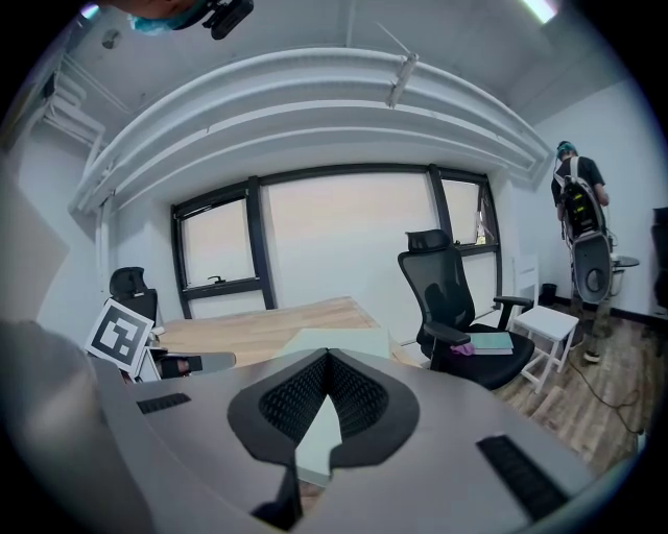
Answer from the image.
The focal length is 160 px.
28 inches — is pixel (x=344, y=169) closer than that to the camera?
no
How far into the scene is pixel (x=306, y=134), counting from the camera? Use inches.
Depth: 33.8 inches.
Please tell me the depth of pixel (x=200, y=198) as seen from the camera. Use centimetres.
The depth is 104.7 centimetres.
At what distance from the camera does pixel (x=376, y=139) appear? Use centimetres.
Estimated at 88.5 centimetres.
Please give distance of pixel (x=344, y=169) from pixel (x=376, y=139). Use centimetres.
Somewhere around 33.3 centimetres.
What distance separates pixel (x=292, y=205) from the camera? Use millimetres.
Roughly 1163 millimetres.
